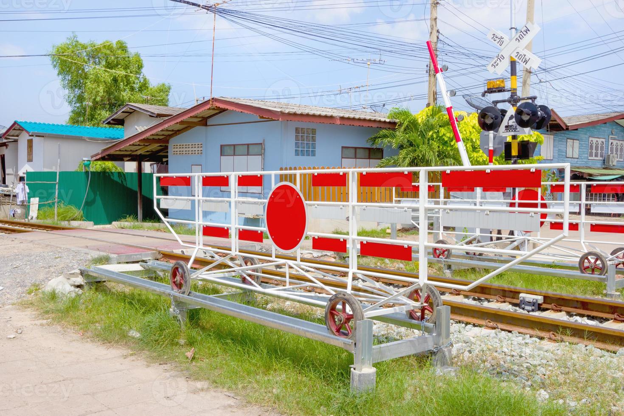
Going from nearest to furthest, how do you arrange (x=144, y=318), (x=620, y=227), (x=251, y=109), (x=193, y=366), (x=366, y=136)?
(x=193, y=366)
(x=144, y=318)
(x=620, y=227)
(x=251, y=109)
(x=366, y=136)

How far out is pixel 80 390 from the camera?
5.02 metres

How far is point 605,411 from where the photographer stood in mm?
4254

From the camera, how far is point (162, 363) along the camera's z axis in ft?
19.1

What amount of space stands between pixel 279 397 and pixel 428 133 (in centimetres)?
1607

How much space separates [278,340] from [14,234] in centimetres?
1510

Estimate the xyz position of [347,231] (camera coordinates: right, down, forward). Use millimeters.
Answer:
(1081, 719, 17344)

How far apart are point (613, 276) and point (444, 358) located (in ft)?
15.0

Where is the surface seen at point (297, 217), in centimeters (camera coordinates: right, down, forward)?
(-14, 10, 562)

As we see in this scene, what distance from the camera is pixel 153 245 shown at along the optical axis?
14367mm

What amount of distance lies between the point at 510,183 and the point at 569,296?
4.23 meters

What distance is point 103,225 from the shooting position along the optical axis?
2453 centimetres

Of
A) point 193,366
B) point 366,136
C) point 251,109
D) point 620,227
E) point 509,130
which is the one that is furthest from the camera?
point 366,136

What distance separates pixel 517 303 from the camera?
27.1ft

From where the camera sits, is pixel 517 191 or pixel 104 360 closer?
pixel 104 360

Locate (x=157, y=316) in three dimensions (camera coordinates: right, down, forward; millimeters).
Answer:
(-1827, 1279, 6734)

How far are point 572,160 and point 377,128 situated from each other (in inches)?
595

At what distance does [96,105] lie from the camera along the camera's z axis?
50.2 meters

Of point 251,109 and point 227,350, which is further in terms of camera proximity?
point 251,109

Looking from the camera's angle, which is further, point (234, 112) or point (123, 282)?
point (234, 112)

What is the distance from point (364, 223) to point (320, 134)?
11.0ft

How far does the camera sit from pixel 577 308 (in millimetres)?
7672

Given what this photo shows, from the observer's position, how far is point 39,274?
10.4m
